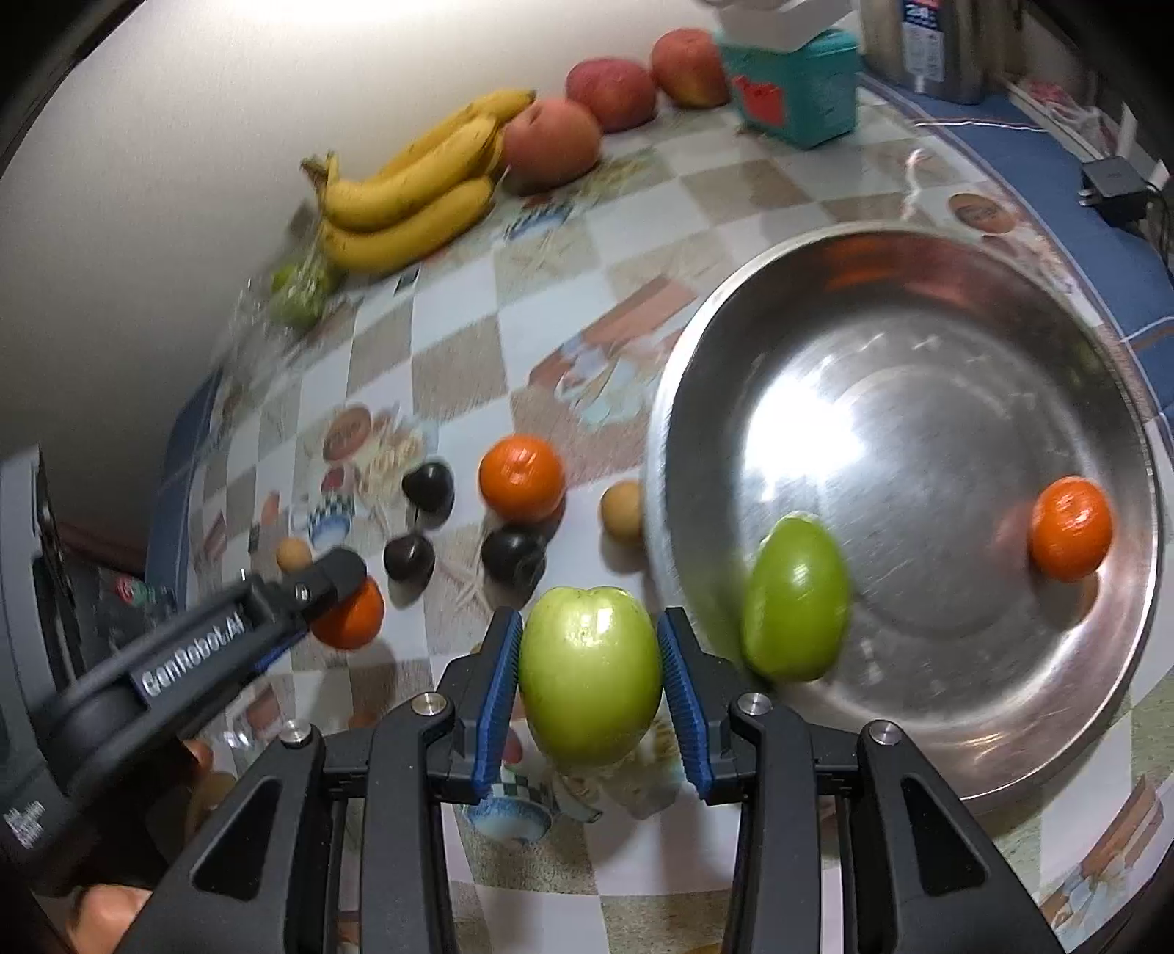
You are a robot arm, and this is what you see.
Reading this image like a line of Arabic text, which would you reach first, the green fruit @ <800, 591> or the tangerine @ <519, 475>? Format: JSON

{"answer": "the green fruit"}

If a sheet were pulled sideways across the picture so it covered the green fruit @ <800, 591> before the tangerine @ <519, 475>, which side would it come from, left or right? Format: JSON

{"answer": "right"}

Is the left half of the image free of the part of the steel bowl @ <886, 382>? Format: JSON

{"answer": "yes"}

